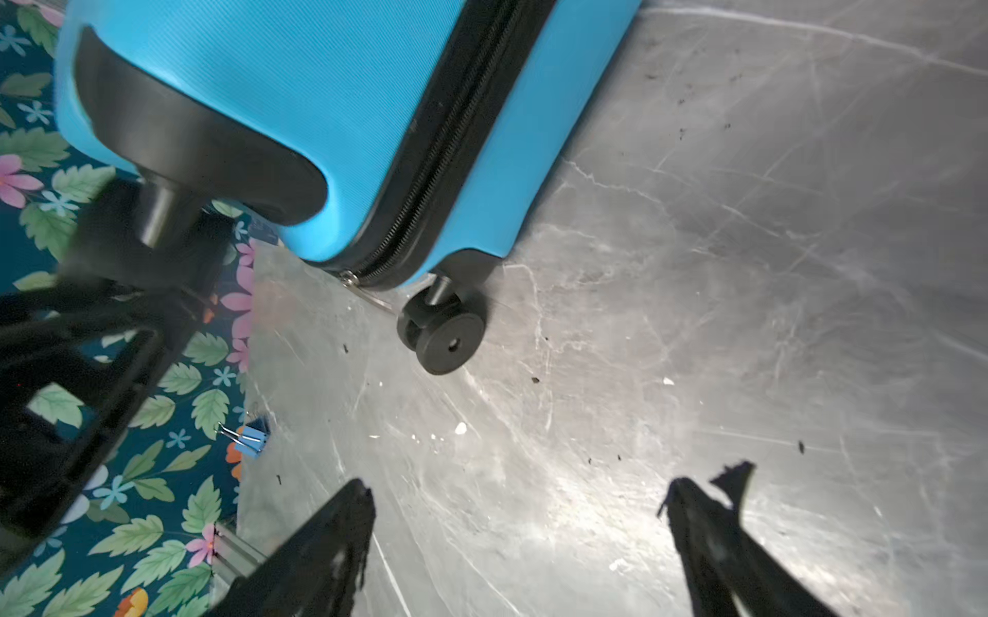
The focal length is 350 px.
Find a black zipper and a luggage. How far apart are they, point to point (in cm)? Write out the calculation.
Black zipper: pixel (386, 255), depth ≈ 18.2 cm
Luggage: pixel (378, 121), depth ≈ 14.6 cm
Offset across the image ≈ 5.1 cm
Depth offset = 18.2 − 14.6 = 3.6 cm
Distance = √(offset across the image² + depth offset²) = √(5.1² + 3.6²) = 6.2 cm
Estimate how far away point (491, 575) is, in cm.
27.1
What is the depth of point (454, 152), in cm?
17.0
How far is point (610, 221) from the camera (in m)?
0.242
